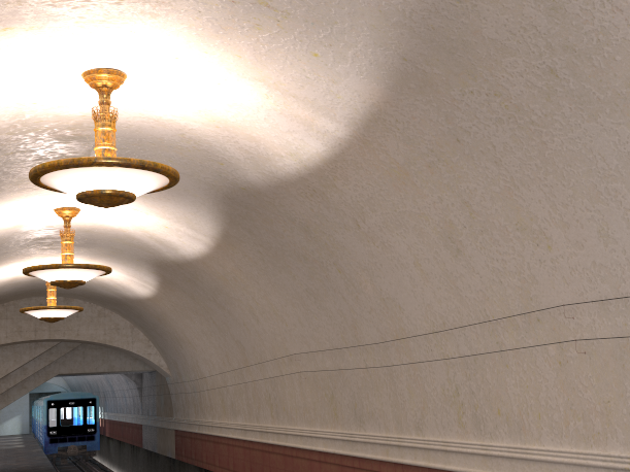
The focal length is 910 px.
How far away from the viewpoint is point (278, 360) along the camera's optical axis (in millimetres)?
12261

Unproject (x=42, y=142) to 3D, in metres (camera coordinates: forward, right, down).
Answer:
(8.16, -2.36, -0.81)

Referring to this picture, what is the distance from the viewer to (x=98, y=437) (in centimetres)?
3787

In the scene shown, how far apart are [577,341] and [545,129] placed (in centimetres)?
152

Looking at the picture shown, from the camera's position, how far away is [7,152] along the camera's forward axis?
8.19 m

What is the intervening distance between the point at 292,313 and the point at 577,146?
6.36m

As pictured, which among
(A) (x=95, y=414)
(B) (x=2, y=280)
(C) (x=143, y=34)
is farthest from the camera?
(A) (x=95, y=414)

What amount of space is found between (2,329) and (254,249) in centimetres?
1124

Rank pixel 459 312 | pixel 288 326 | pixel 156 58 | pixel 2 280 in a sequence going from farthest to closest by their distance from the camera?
pixel 2 280, pixel 288 326, pixel 459 312, pixel 156 58

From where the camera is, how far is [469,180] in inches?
235

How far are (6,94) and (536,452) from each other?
4.54m

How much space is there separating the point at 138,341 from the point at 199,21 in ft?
51.4

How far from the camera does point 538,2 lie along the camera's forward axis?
14.1ft

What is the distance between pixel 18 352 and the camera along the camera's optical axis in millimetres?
20615

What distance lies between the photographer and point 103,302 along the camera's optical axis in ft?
64.6

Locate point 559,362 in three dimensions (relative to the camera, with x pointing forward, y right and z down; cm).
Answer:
(600, 163, 84)

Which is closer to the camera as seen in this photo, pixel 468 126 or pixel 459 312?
pixel 468 126

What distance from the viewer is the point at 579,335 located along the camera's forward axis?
5.71 meters

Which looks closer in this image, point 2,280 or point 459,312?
point 459,312

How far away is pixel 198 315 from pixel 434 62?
1044 centimetres

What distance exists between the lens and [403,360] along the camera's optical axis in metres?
8.40

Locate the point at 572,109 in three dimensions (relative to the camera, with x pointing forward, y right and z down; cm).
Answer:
(474, 135, -66)

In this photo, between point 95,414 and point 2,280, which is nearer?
point 2,280
